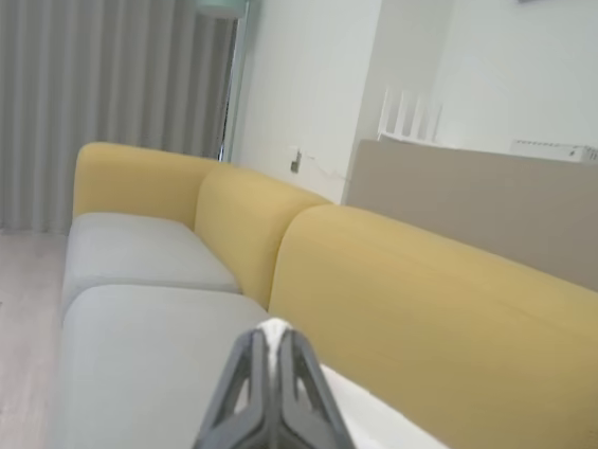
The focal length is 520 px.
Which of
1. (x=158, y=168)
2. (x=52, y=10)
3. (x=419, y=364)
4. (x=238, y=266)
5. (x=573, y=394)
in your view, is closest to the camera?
(x=573, y=394)

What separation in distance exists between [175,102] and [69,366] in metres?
2.591

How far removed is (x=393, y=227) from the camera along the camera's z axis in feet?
3.883

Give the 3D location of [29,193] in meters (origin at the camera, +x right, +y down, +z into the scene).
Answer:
(-1.641, -0.191, 3.067)

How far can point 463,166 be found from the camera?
1336mm

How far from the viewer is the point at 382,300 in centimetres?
103.3

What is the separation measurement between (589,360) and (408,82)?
1342mm

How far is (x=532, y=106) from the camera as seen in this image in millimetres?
1450

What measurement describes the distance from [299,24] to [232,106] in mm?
982

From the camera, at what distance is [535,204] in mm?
1111

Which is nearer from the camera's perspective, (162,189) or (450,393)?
(450,393)

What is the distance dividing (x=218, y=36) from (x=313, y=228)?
7.651 ft

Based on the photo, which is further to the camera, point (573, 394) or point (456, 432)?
point (456, 432)

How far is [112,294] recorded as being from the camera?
129.5cm

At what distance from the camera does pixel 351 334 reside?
43.78 inches

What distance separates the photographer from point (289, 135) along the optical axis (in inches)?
92.50

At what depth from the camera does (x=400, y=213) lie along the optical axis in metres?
1.542

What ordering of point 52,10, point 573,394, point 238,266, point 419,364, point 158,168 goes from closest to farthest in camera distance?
1. point 573,394
2. point 419,364
3. point 238,266
4. point 158,168
5. point 52,10

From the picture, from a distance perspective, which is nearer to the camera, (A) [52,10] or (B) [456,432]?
(B) [456,432]

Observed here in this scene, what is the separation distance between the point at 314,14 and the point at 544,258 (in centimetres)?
157.6

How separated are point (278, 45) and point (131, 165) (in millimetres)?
927

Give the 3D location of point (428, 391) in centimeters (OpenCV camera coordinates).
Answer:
(21.3, 27.8, 86.3)

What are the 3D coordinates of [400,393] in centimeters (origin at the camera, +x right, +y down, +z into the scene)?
(18.0, 30.3, 92.7)
